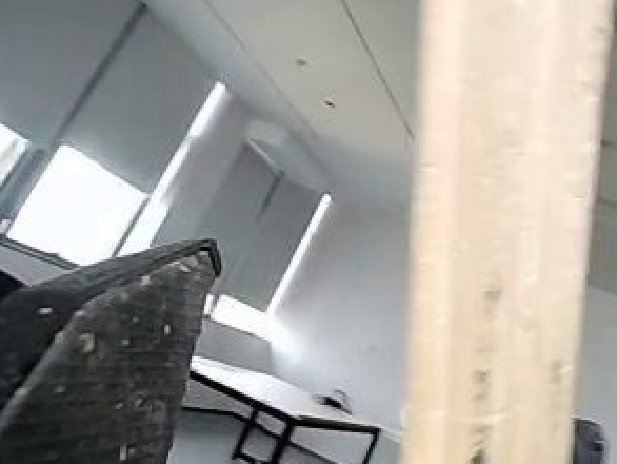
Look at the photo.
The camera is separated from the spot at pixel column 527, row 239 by 4 in.
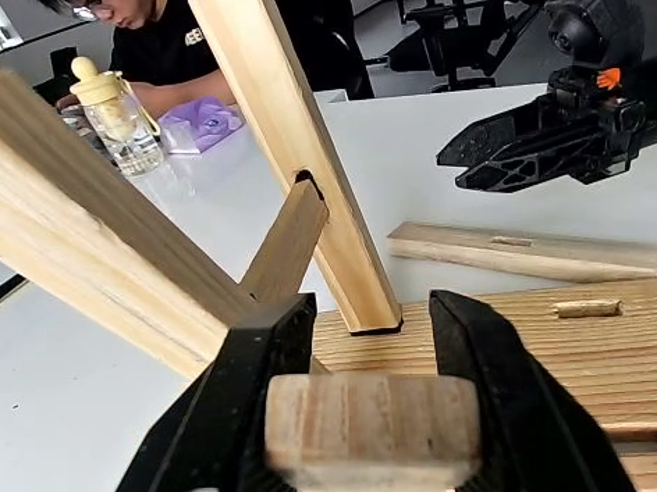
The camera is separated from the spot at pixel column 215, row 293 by 5 in.
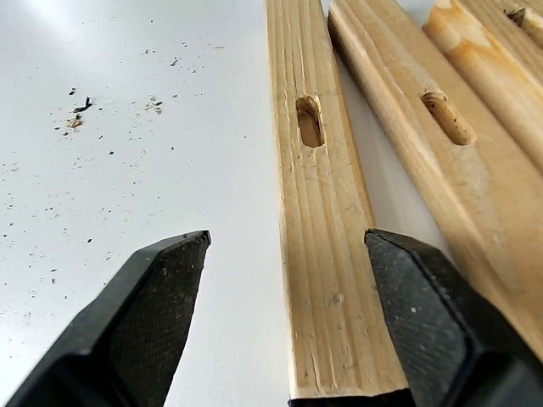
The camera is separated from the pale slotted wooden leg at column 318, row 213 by 4 in.
